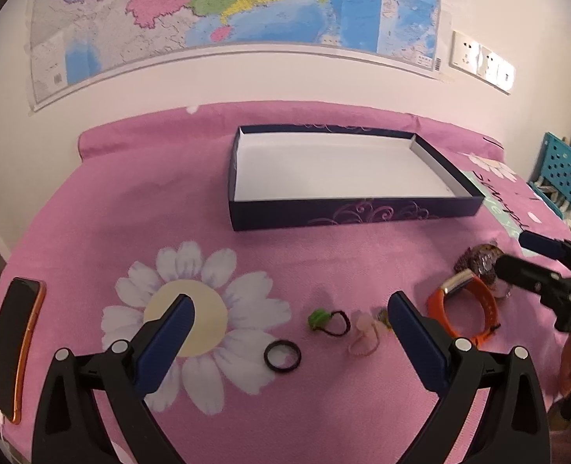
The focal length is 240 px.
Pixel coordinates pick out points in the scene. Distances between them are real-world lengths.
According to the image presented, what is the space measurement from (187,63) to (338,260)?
1.323 feet

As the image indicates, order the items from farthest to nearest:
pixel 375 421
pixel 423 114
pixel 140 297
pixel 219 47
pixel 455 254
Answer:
pixel 423 114, pixel 219 47, pixel 455 254, pixel 140 297, pixel 375 421

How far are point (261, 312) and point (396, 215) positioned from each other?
158 millimetres

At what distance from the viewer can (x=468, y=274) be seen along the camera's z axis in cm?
14.8

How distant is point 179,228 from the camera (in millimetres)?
208

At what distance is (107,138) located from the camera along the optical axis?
35.1cm

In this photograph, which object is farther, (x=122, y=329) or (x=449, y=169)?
(x=449, y=169)

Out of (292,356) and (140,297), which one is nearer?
(292,356)

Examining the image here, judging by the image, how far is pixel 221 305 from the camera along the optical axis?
156mm

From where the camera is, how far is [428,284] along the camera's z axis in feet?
0.562

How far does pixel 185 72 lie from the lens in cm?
33.0

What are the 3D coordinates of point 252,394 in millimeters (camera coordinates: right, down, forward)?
(-19, 93, 114)

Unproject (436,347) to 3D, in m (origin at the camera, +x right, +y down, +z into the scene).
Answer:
(0.052, 0.041, 0.065)

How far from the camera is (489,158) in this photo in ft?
1.481

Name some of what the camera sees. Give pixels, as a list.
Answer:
- green hair tie [328,321]
- phone [13,346]
- black ring [283,356]

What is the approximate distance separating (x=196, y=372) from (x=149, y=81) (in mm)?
458

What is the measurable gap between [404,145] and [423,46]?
231 mm

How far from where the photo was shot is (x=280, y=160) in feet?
0.981
